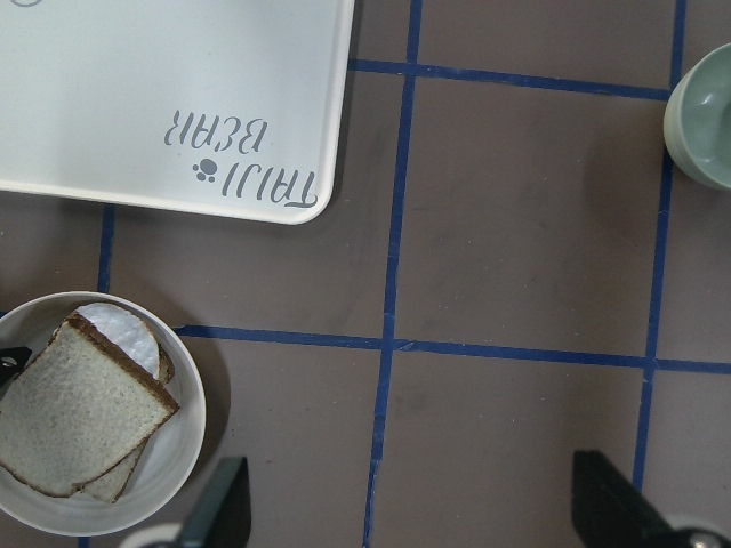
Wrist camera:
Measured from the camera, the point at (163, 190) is 45.0 cm away.
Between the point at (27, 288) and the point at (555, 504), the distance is 49.7 cm.
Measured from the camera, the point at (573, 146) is 46.8 cm away.
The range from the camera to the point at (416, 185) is 46.2 cm.
